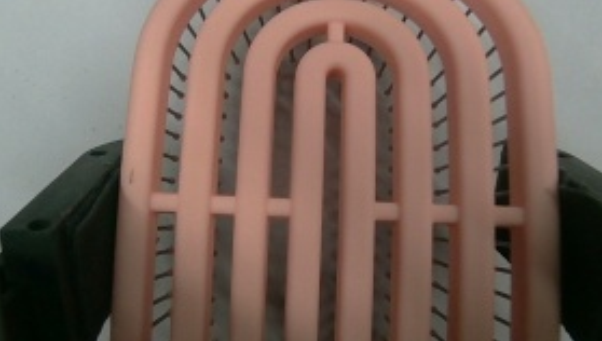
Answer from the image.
### Camera-to-point (501, 225) range (cm)? Round it. Digits only.
7

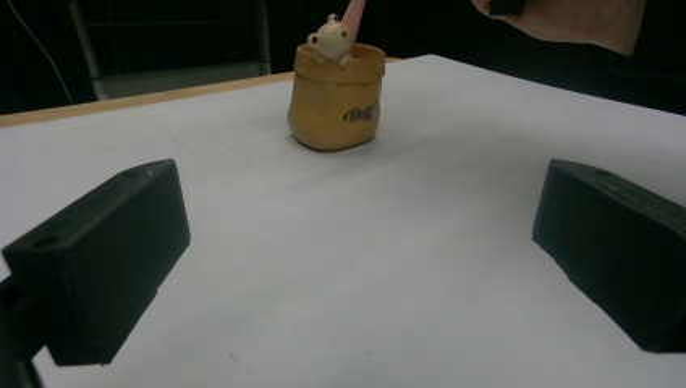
### Camera-to-tiny white bear at (329, 39) range (cm)? Round it. Digits only.
25

